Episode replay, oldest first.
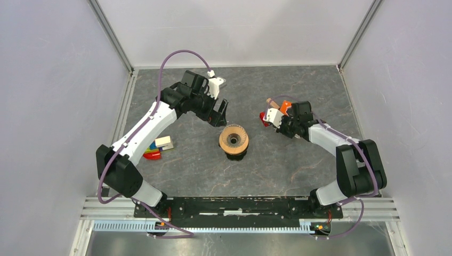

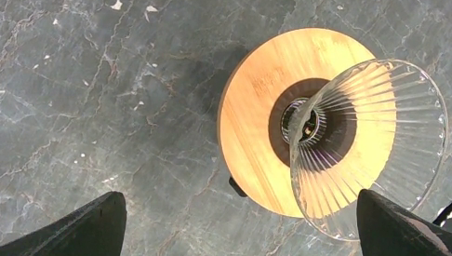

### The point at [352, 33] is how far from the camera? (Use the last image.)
~13.8 inches

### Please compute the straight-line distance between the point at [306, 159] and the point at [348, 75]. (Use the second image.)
~3.1 inches

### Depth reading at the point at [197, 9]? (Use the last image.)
~12.7 inches

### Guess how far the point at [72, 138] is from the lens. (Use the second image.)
~12.4 inches

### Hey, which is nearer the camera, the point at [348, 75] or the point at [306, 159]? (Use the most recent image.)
the point at [348, 75]

